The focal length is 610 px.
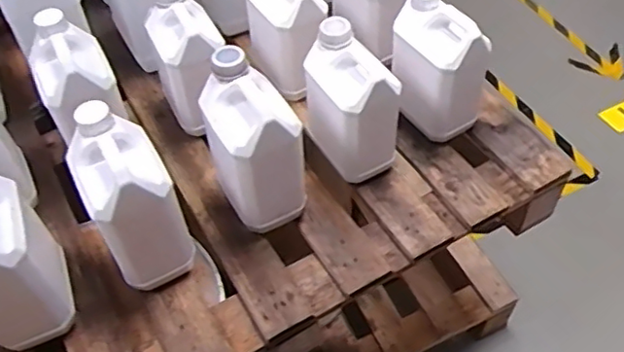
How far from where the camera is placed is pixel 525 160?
1065mm

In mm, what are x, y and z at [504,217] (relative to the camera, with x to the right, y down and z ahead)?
(335, 72, 1052)

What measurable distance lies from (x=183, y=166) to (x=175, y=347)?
370mm

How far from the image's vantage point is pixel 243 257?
3.143ft

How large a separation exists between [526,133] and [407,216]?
0.936ft

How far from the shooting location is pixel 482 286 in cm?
153.0

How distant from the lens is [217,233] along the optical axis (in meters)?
0.998

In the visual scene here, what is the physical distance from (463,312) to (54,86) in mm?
1069

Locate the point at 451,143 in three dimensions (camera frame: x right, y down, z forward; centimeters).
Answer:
(25.0, -5.8, 108.9)

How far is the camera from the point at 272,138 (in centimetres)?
81.4

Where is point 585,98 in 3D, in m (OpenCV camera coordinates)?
(1.029, -0.291, 2.283)

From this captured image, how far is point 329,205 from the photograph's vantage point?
3.397ft

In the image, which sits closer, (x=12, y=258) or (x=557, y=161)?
(x=12, y=258)

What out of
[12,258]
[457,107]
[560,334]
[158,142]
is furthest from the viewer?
[560,334]

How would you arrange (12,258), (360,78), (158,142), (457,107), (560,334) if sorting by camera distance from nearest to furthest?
(12,258) → (360,78) → (457,107) → (158,142) → (560,334)

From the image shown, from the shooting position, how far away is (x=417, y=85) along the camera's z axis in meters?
1.010

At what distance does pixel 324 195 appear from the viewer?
104.0 centimetres

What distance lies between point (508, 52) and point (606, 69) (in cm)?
36.5

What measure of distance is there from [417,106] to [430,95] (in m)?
0.029

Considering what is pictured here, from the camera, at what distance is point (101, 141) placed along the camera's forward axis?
79.2cm

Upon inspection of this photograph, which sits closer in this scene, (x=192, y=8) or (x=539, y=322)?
(x=192, y=8)

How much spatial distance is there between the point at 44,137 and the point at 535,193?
0.910 m

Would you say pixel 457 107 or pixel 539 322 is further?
pixel 539 322
